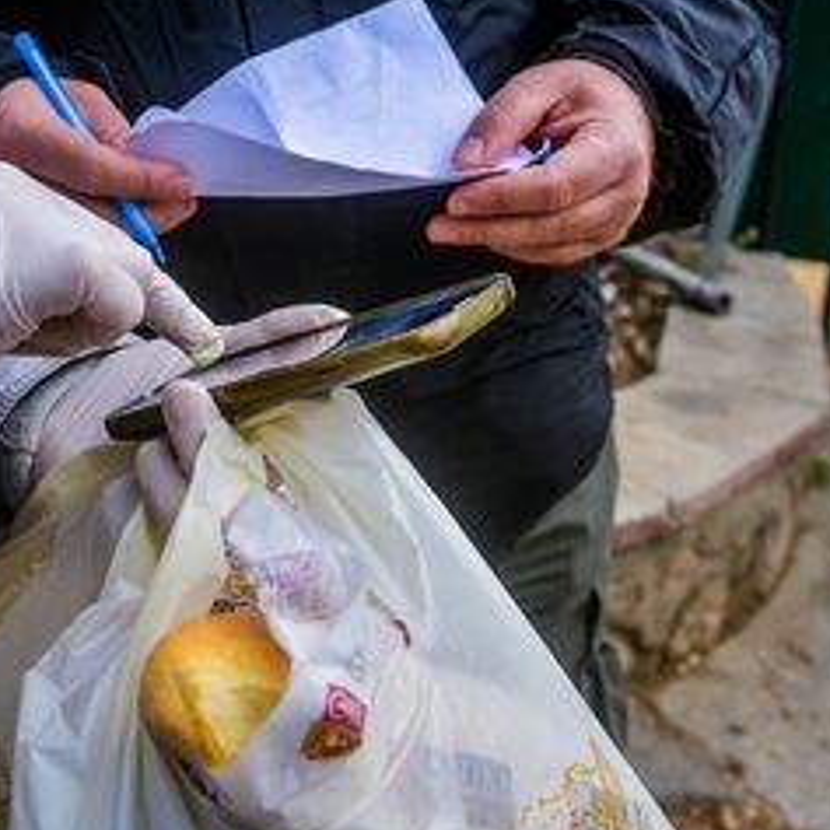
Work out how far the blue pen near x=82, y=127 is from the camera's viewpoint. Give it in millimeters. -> ~933mm
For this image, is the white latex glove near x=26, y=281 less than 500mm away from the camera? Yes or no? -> no
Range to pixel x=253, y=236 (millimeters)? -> ~988mm
